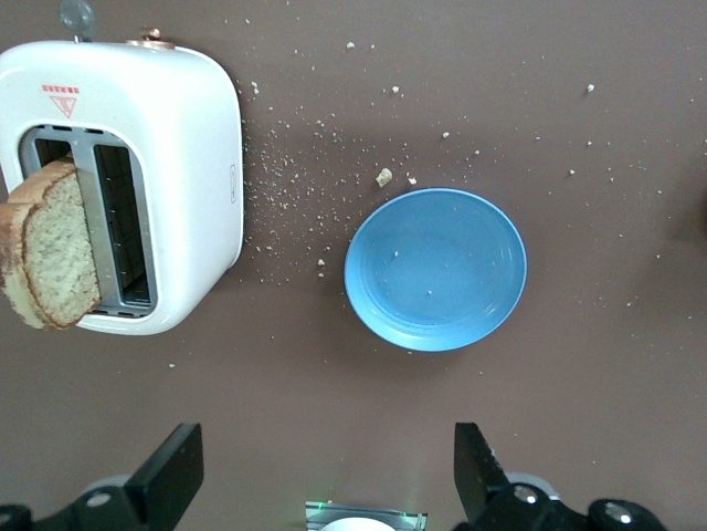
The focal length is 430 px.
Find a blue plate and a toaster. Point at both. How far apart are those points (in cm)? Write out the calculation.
Blue plate: pixel (435, 269), depth ≈ 48.5 cm
Toaster: pixel (178, 144), depth ≈ 30.2 cm
Offset in the image plane ≈ 23.3 cm
Depth offset = 48.5 - 30.2 = 18.3 cm
Distance = √(offset in the image plane² + depth offset²) = √(23.3² + 18.3²) = 29.6 cm
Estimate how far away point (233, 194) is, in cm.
42.1
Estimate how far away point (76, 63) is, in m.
0.270
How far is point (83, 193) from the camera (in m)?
0.310
